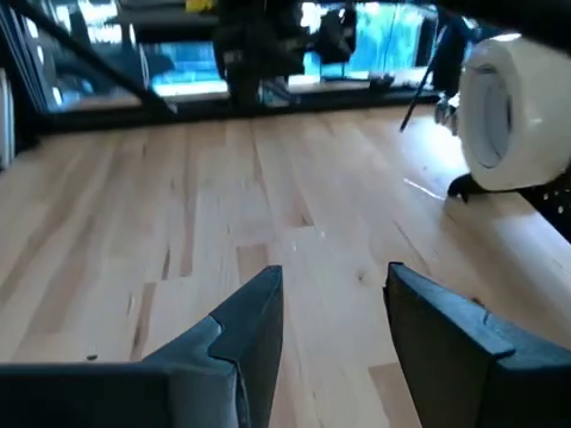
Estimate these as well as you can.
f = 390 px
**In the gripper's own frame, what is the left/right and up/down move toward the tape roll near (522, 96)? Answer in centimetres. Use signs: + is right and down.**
(13.5, -4.0)

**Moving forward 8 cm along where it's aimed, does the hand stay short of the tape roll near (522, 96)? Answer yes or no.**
Yes.

